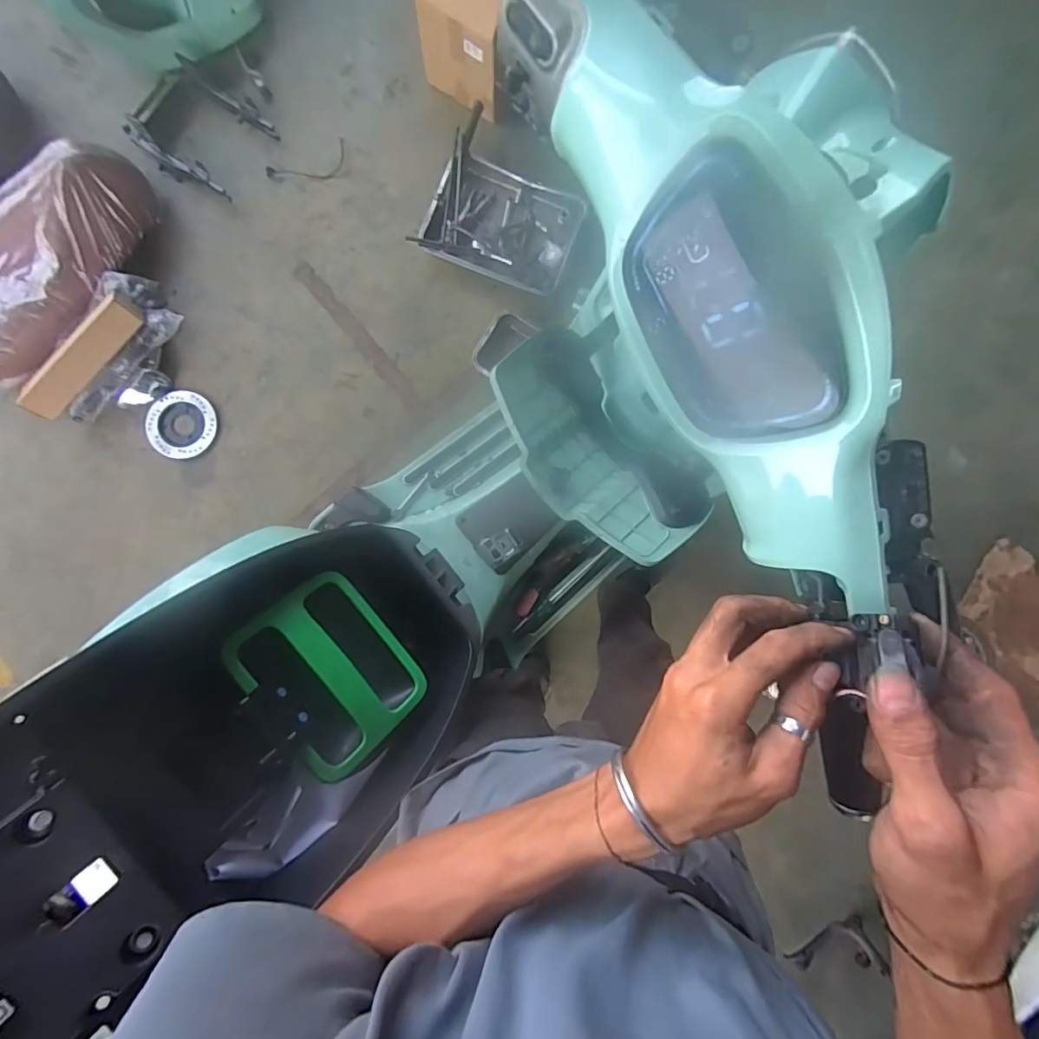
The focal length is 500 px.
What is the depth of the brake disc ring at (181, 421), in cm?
124.5
